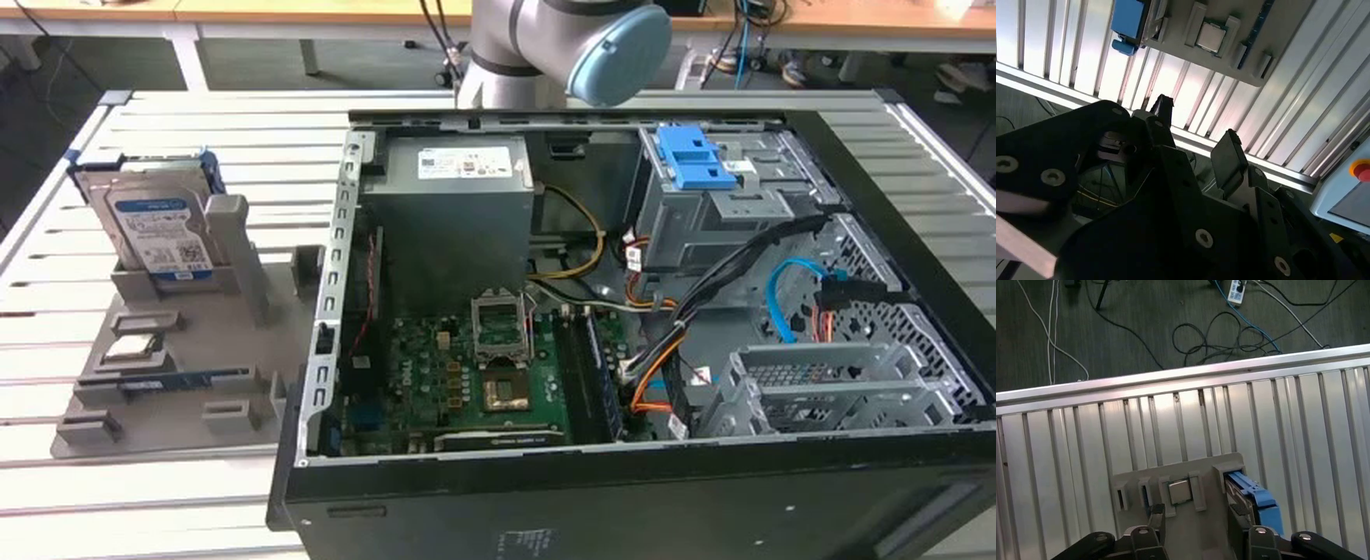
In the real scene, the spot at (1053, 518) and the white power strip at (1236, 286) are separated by 1309 mm, point to point.
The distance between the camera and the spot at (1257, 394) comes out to 384 mm.
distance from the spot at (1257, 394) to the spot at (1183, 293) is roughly 1068 mm
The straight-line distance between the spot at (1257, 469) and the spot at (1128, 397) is 237 mm.
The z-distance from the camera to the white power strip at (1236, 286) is 1233 mm.
